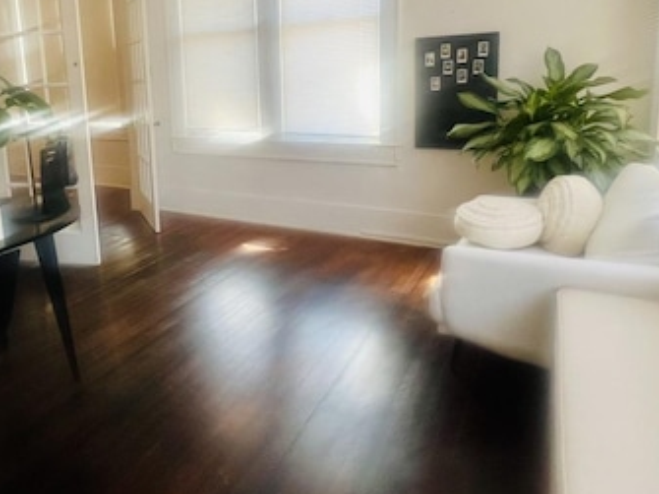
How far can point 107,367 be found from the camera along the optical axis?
6.77ft

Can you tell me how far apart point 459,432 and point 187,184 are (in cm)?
320

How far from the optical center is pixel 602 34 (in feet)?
9.64

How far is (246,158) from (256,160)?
10cm

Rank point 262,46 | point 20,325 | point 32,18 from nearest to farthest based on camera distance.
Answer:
point 20,325, point 32,18, point 262,46

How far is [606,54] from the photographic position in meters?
2.96

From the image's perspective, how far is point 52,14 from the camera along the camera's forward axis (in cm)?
279

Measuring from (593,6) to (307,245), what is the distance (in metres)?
2.31

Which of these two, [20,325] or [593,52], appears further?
[593,52]

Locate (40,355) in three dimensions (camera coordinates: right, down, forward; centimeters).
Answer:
(-135, 50, 210)

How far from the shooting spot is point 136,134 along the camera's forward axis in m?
3.93

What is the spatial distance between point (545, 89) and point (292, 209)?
201cm

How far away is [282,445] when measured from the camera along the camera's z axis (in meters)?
1.76

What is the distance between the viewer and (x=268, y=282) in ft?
9.71

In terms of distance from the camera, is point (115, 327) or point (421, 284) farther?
point (421, 284)

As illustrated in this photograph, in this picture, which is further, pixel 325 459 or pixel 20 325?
pixel 20 325

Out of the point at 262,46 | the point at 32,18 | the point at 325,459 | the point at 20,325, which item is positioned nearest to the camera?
the point at 325,459

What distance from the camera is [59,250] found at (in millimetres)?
3134

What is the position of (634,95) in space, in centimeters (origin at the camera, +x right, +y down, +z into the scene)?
(150, -81, 266)

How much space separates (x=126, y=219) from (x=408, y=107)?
2.62 m

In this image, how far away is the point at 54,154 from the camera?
1890 mm

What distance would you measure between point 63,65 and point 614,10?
344 centimetres

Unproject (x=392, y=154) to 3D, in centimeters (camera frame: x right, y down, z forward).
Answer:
(42, -71, 356)
